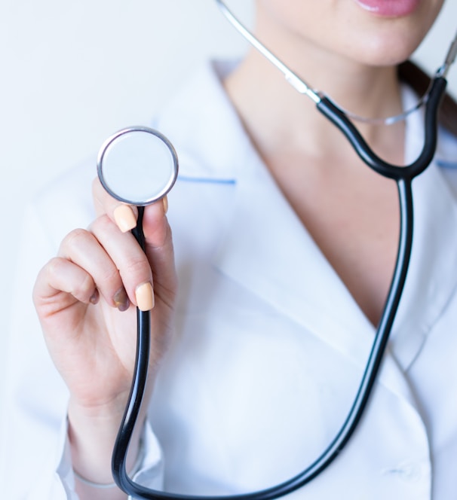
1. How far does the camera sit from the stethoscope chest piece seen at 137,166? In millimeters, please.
681
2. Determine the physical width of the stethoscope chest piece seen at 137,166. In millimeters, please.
46
